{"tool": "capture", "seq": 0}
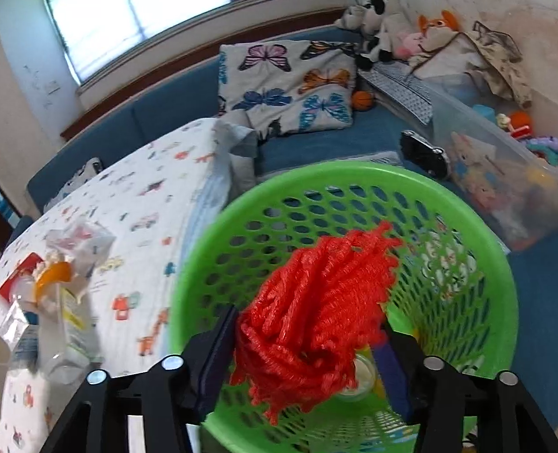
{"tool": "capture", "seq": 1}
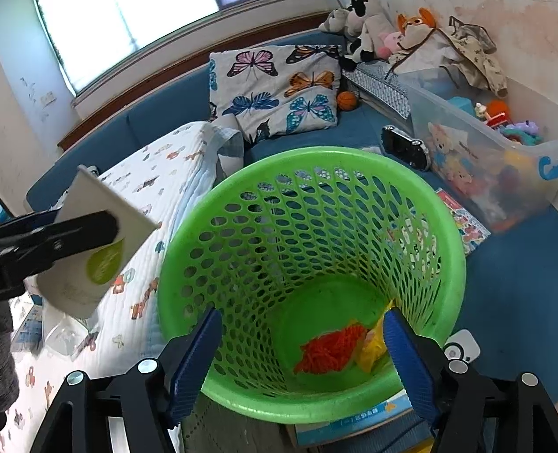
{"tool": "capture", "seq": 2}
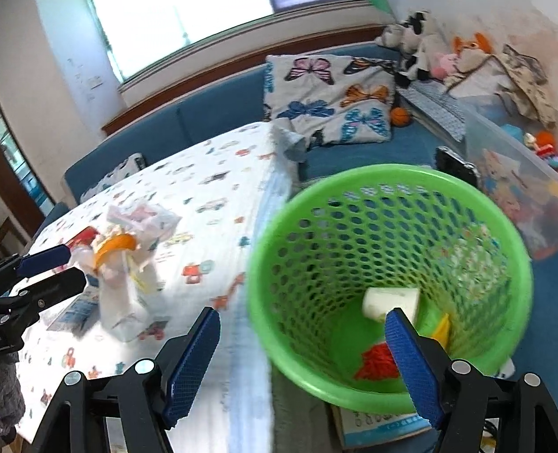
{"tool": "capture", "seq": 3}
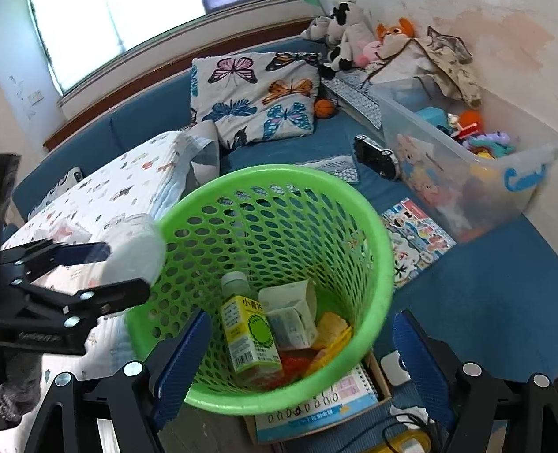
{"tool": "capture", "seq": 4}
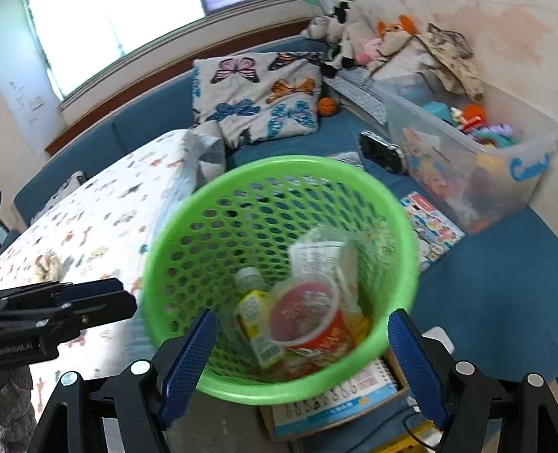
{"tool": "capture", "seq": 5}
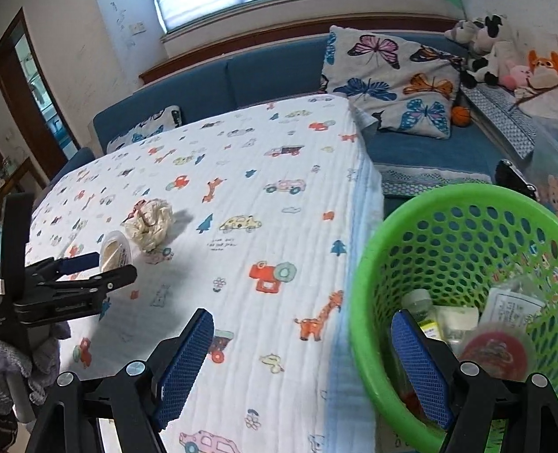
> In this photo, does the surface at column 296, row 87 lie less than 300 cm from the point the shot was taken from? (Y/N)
Y.
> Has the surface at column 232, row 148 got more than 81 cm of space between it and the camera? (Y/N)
N.
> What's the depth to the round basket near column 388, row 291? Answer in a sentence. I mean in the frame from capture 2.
Looking through the camera, the round basket near column 388, row 291 is about 38.4 cm away.
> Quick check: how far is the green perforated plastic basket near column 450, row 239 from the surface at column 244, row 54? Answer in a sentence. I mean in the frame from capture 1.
In the real scene, the green perforated plastic basket near column 450, row 239 and the surface at column 244, row 54 are separated by 116.6 cm, point to point.
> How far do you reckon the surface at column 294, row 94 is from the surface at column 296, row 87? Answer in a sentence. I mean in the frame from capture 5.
Going straight from the surface at column 294, row 94 to the surface at column 296, row 87 covers 3.1 cm.
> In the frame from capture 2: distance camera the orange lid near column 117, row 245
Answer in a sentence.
The estimated depth of the orange lid near column 117, row 245 from the camera is 31.8 cm.
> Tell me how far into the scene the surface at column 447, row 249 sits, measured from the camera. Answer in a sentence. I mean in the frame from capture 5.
In camera coordinates, the surface at column 447, row 249 has a depth of 28.3 cm.
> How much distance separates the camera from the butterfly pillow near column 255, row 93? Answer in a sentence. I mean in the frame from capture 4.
The camera sees the butterfly pillow near column 255, row 93 at a depth of 107.3 cm.
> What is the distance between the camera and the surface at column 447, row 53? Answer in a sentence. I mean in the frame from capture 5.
The surface at column 447, row 53 appears at a camera distance of 81.8 cm.
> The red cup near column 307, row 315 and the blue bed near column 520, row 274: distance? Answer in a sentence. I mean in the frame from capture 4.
The distance of the red cup near column 307, row 315 from the blue bed near column 520, row 274 is about 47.3 cm.
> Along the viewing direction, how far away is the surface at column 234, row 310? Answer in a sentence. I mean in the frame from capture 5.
The image puts the surface at column 234, row 310 at a depth of 22.4 cm.
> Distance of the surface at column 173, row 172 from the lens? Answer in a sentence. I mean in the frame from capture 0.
From where the picture was taken, the surface at column 173, row 172 is about 40.2 cm away.
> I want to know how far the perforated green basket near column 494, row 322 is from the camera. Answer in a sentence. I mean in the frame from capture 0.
Measured from the camera, the perforated green basket near column 494, row 322 is 13.4 cm away.
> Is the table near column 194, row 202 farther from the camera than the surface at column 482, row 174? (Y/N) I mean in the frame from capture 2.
N.
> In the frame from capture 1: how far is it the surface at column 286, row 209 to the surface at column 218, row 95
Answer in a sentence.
In the real scene, the surface at column 286, row 209 and the surface at column 218, row 95 are separated by 97.0 cm, point to point.
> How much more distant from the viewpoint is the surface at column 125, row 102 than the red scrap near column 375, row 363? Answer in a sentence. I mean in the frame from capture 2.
Along the viewing axis, the surface at column 125, row 102 lies beyond the red scrap near column 375, row 363 by 149.0 cm.
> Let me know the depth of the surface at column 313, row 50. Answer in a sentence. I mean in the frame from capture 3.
The depth of the surface at column 313, row 50 is 110.2 cm.
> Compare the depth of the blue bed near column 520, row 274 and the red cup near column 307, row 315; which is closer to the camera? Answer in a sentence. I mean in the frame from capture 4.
Out of the blue bed near column 520, row 274 and the red cup near column 307, row 315, closest to the camera is the red cup.
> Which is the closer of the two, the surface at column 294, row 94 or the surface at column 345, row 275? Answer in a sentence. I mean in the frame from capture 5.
From the camera's viewpoint, the closer of the surface at column 294, row 94 and the surface at column 345, row 275 is the surface at column 345, row 275.
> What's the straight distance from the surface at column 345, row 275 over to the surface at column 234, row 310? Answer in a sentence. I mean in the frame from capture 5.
The distance of the surface at column 345, row 275 from the surface at column 234, row 310 is about 9.9 cm.
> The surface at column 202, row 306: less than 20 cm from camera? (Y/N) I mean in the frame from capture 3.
N.
